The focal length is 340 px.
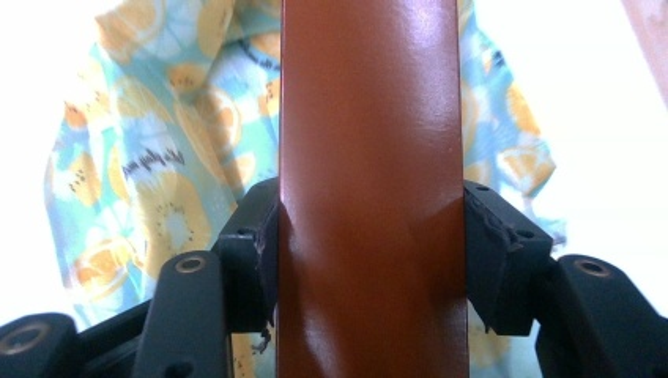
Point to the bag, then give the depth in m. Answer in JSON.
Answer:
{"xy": [148, 181], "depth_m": 0.133}

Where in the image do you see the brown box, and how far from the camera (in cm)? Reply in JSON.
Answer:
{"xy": [367, 181], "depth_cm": 8.0}

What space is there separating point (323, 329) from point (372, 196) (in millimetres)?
32

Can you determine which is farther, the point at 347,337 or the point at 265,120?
the point at 265,120

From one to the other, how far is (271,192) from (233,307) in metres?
0.028

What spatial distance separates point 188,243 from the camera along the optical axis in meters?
0.149

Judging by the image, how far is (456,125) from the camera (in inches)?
3.23

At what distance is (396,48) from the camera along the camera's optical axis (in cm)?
8.6

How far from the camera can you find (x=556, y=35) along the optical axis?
26.3 centimetres

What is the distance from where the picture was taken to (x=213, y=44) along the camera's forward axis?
0.608 feet

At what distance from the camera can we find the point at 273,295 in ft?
0.248

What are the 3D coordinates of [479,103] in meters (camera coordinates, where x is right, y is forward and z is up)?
(0.067, 0.156, 0.039)

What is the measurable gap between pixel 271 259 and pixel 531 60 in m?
0.268

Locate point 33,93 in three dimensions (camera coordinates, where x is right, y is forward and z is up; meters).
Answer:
(-0.176, 0.199, 0.056)

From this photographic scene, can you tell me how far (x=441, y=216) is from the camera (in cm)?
7.9

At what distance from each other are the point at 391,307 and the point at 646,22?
38.0 centimetres

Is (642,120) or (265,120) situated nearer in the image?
(265,120)

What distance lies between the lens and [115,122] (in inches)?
5.14

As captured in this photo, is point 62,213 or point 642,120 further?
point 642,120
